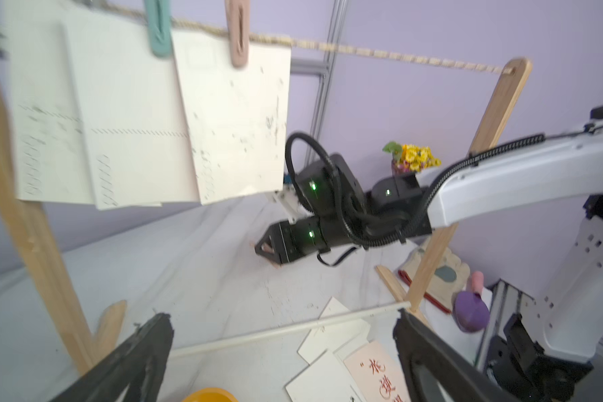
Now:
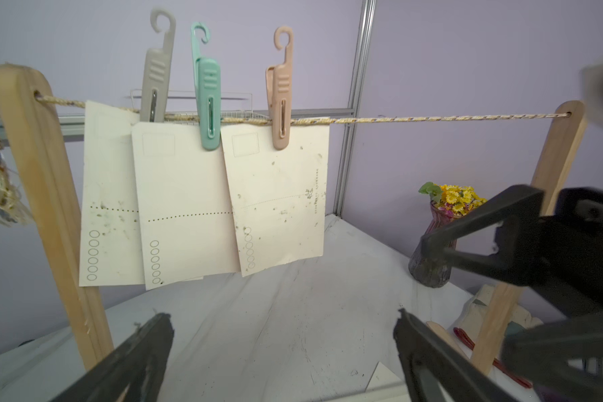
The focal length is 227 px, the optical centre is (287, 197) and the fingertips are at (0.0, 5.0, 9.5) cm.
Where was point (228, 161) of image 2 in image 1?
[181, 73]
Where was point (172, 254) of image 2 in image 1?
[124, 174]
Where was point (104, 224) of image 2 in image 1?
[41, 131]
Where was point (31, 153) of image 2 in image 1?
out of view
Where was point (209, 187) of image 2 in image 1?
[161, 102]
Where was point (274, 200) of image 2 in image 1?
[233, 126]
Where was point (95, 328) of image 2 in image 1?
[44, 248]
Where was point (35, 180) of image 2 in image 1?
out of view
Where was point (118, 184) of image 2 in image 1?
[53, 83]
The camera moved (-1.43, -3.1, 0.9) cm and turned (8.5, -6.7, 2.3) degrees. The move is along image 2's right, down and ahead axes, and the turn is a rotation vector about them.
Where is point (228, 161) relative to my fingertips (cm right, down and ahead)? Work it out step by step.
Match in image 1: (181, 73)
Lens distortion: small, but non-square pixels can throw off triangulation
Estimated depth ≈ 18.2 cm
Right of the camera ≈ -4.7 cm
Down from the camera ≈ -2.7 cm
Offset = (right, down, depth) - fingertips = (-4.7, -2.7, 18.2) - (0.0, 5.0, 9.5) = (-4.7, -7.7, 8.7) cm
Would the fingertips close on that exact spot? no
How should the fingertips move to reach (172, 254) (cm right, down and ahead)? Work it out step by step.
Match in image 1: (124, 174)
Lens distortion: small, but non-square pixels can throw off triangulation
Estimated depth ≈ 19.9 cm
Right of the camera ≈ -10.1 cm
Down from the camera ≈ 4.6 cm
Offset = (right, down, depth) - fingertips = (-10.1, 4.6, 19.9) - (0.0, 5.0, 9.5) = (-10.1, -0.4, 10.4) cm
Would the fingertips close on that exact spot? no
